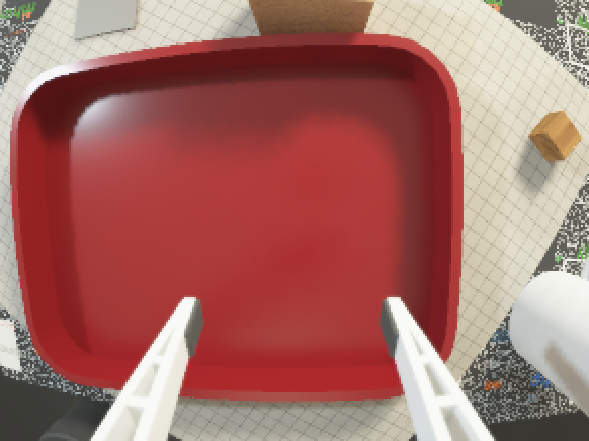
Check the distance from my fingertips to the tile at [108, 3]. Measure in cm. Digits only.
28.2
Would the jaws have to travel up or down in the wrist-cam image to be aimed directly at the cube at [555, 136]?
up
What left-right shift would put the TCP in line with the cube at [555, 136]? Measure in cm. Digits only. Count left as positive.
-18.3
The gripper must shift which way to line up with the mug, left or right?
right
Quick check: fingertips to the mug, along the approach axis, how far? Measure in cm. Digits only.
3.5
How distant is the tray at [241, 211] from the gripper fingertips? Measure in cm. Digits only.
15.0
